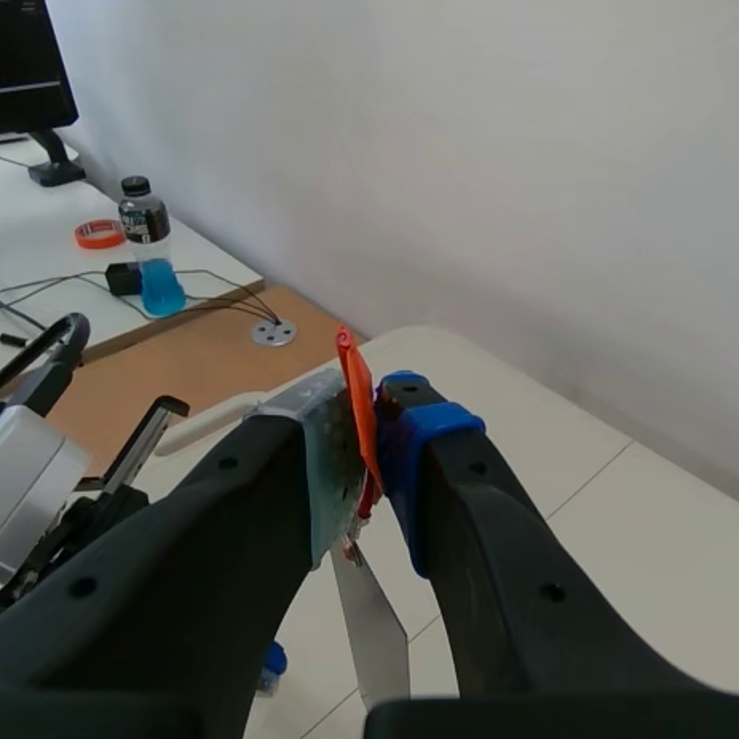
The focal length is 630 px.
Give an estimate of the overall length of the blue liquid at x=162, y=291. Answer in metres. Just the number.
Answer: 0.093
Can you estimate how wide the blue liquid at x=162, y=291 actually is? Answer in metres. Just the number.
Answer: 0.061
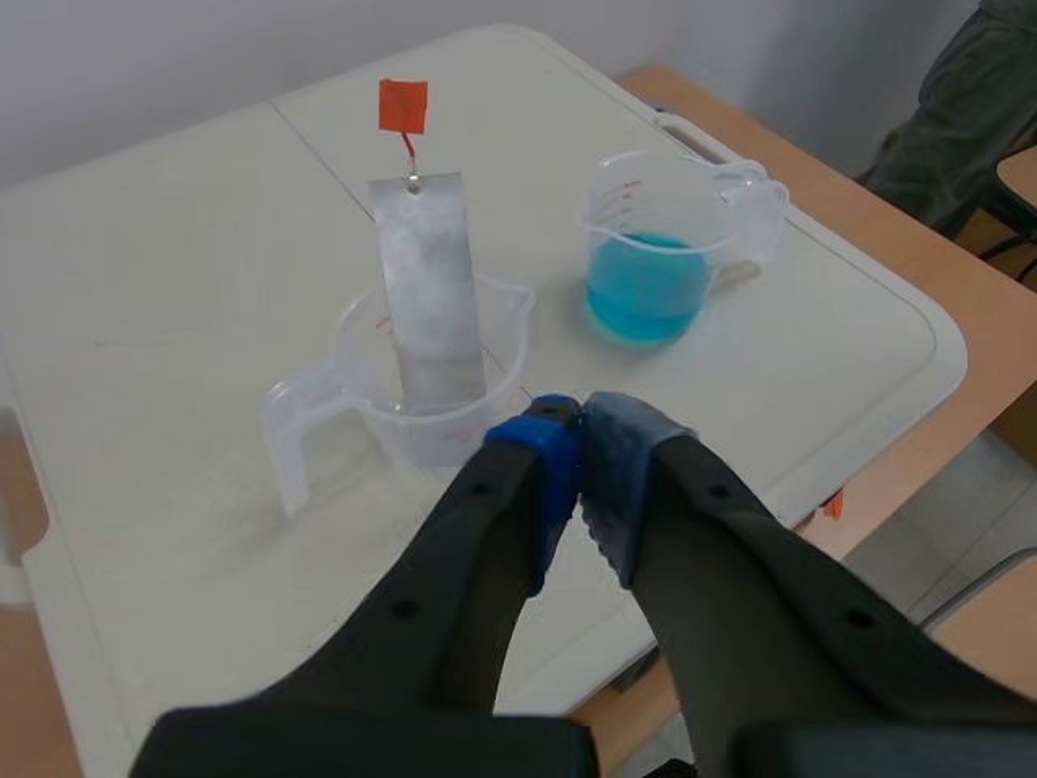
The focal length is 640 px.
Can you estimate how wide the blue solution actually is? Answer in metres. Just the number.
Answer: 0.071
